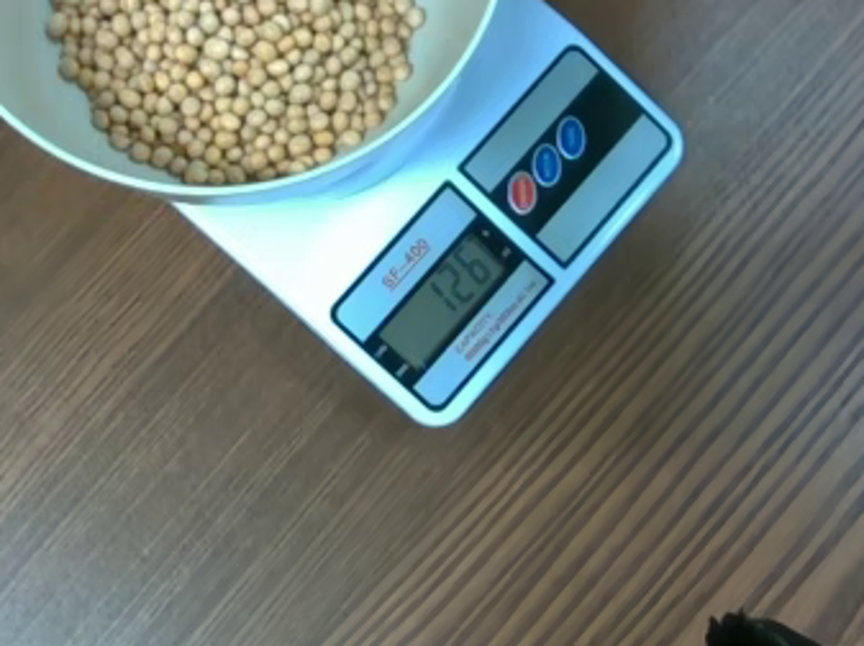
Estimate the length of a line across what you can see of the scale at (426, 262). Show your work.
True size ≈ 15.2 cm
Opposite edges: (306, 325), (574, 27)
Size in the image = √((574 - 306)² + (325 - 27)²) = 401 px
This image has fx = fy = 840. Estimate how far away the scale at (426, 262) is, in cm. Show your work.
Distance = focal length · true size / size in the image = 840 · 15.2 / 401 = 31.8 cm
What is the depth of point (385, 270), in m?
0.303
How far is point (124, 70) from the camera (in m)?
0.279
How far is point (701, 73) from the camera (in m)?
0.334
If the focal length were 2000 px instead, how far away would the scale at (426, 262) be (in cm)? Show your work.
Distance = focal length · true size / size in the image = 2000 · 15.2 / 401 = 75.8 cm
